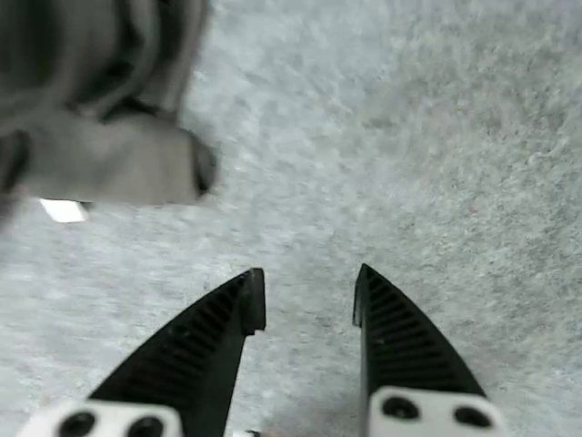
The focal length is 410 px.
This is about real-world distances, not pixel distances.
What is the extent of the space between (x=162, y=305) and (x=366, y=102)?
0.485 ft

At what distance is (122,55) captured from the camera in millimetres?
149

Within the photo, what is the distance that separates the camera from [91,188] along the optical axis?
176mm

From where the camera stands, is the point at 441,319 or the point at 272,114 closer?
the point at 272,114

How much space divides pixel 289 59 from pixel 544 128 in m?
0.110

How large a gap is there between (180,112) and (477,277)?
0.166 meters

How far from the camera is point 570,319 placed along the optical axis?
22.5 cm

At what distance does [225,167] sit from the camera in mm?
184

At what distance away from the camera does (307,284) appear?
0.217 m

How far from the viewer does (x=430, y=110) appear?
0.559 feet

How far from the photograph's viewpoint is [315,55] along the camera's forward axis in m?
0.160

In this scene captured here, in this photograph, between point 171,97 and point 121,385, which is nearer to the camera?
point 121,385

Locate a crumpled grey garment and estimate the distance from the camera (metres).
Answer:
[110,118], 0.162 metres

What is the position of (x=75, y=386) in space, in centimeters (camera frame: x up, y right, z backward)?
(-10.7, -12.8, -25.8)

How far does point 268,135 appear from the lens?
0.177 meters

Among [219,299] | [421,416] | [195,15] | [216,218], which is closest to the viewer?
[421,416]

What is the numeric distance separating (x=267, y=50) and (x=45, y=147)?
9.7 centimetres

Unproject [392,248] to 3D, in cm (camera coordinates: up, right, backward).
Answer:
(-1.7, 5.5, -20.4)
